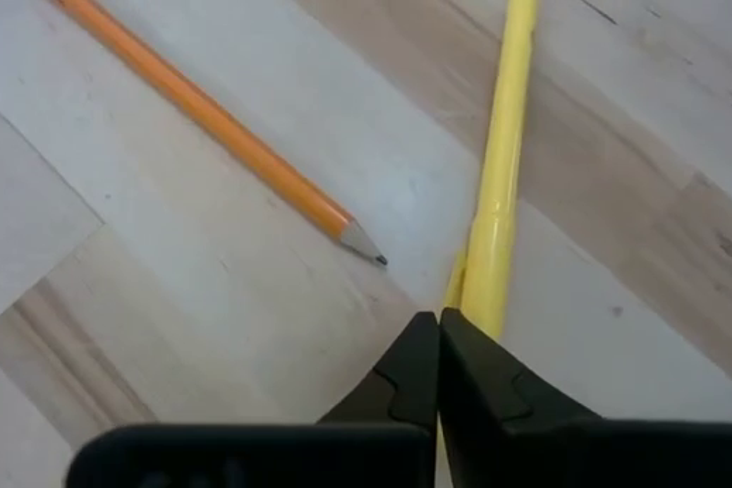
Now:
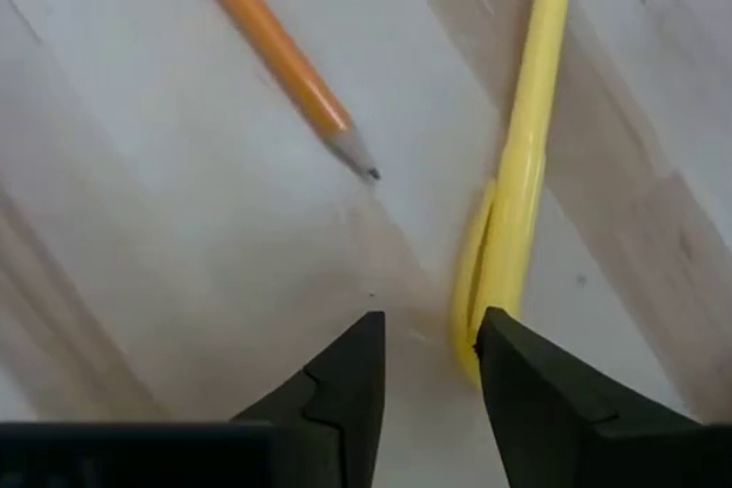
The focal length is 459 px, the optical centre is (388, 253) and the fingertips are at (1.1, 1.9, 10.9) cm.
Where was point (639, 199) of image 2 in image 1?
[662, 214]
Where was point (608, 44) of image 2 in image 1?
[587, 80]
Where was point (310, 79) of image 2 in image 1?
[314, 195]
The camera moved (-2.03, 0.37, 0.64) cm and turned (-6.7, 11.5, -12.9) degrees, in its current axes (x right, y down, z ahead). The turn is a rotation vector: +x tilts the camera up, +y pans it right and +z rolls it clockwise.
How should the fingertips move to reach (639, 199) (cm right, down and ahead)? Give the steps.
Same point in image 1: (662, 214)
Lens distortion: small
Corrected for the turn = (662, 214) rotated by (6.7, -11.5, 12.9) degrees = (559, 213)
Parallax in x = 559 - 639 = -80 px
Pixels from centre = 559 - 388 = 171 px
Depth = (focal length × move right - pixels from centre × move ahead) / parallax = (459 × (-2.03) - 171 × 0.64) / (-80) = (-931.77 - 109.44) / (-80) = -1041.21 / (-80) = 13.0 cm
Right of the camera = (x - centre x) × depth / focal length = (639 - 388) × 13.0 / 459 = 7.1 cm
Down from the camera = (y - centre y) × depth / focal length = (199 - 253) × 13.0 / 459 = -1.5 cm
Offset = (right, down, depth) - fingertips = (7.1, -1.5, 13.0) - (1.1, 1.9, 10.9) = (6.0, -3.4, 2.1) cm
Between the fingers? no
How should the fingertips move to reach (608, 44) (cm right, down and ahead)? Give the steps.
Same point in image 1: (587, 80)
Lens distortion: small
Corrected for the turn = (587, 80) rotated by (6.7, -11.5, 12.9) degrees = (530, 70)
Parallax in x = 530 - 608 = -78 px
Pixels from centre = 530 - 388 = 142 px
Depth = (focal length × move right - pixels from centre × move ahead) / parallax = (459 × (-2.03) - 142 × 0.64) / (-78) = (-931.77 - 90.88) / (-78) = -1022.65 / (-78) = 13.1 cm
Right of the camera = (x - centre x) × depth / focal length = (608 - 388) × 13.1 / 459 = 6.3 cm
Down from the camera = (y - centre y) × depth / focal length = (44 - 253) × 13.1 / 459 = -6.0 cm
Offset = (right, down, depth) - fingertips = (6.3, -6.0, 13.1) - (1.1, 1.9, 10.9) = (5.2, -7.9, 2.2) cm
Between the fingers? no
